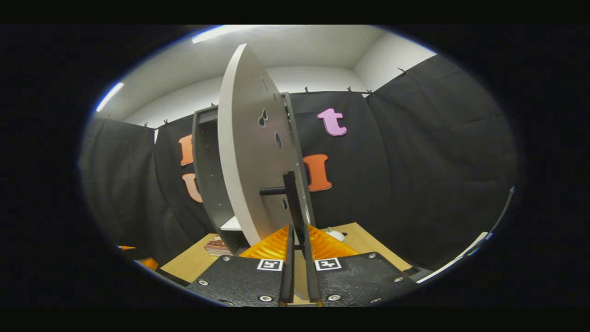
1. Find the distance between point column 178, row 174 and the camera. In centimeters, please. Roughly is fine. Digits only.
73
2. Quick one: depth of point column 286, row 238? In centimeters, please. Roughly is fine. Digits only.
11
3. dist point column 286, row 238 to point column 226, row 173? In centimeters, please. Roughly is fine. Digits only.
8
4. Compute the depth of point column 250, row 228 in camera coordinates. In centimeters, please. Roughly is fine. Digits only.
11
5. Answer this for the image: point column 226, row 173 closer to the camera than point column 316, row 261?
Nope
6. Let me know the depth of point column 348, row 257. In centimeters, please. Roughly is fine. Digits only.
7
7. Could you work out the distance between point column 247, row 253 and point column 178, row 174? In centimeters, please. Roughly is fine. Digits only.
105
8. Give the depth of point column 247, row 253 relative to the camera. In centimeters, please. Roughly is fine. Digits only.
8
